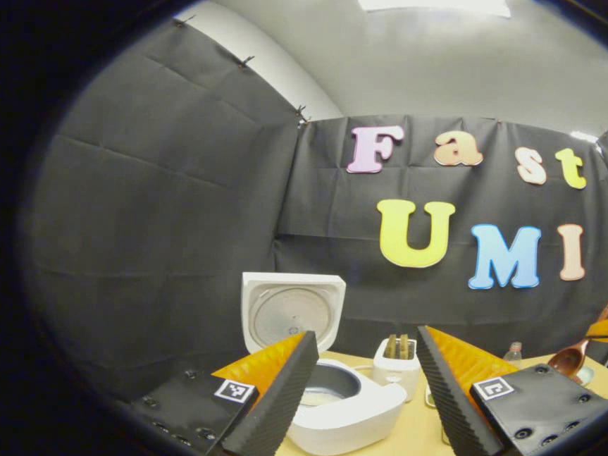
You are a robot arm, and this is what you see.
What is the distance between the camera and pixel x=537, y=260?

approximately 55.8 centimeters

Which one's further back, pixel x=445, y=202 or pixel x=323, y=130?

pixel x=323, y=130

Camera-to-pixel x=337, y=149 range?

approximately 125.6 centimeters

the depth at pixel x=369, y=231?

approximately 100.9 centimeters

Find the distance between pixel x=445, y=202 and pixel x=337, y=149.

approximately 71.5 centimeters

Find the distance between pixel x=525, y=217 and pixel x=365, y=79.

approximately 270.7 centimeters

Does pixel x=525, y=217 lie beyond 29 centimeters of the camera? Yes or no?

yes

